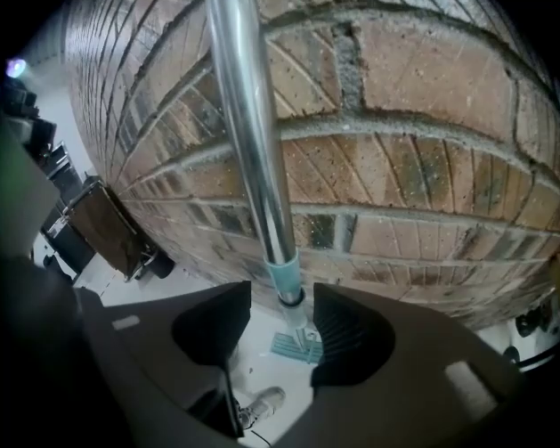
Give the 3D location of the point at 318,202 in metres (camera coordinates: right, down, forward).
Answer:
(0.030, -0.017, 0.101)

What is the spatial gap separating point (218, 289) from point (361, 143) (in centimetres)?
11.8

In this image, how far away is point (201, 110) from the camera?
0.078m

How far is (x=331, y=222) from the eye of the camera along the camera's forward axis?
0.110m

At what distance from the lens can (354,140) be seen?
62 millimetres

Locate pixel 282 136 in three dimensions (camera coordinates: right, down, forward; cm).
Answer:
(0.2, -5.5, 7.6)

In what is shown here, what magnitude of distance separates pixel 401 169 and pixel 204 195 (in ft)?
0.637

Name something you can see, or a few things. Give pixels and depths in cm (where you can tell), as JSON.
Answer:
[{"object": "rough red-brown brick wall", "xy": [425, 172]}, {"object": "long silver-poled mop", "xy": [249, 128], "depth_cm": 5.0}, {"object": "teal plastic collar", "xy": [284, 278]}, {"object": "pale laced shoe", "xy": [261, 403]}]

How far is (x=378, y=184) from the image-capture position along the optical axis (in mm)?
73

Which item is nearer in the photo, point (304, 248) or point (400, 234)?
point (400, 234)

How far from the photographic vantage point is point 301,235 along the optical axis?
136mm

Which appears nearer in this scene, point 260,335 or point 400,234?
point 400,234

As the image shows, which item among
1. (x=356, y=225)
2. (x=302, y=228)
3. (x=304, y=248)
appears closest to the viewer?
(x=356, y=225)

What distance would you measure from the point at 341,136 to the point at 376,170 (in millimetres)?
30

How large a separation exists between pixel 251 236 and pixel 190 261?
0.617 m

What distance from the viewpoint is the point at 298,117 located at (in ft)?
0.211

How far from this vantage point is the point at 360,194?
0.273ft

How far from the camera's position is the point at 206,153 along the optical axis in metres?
0.108
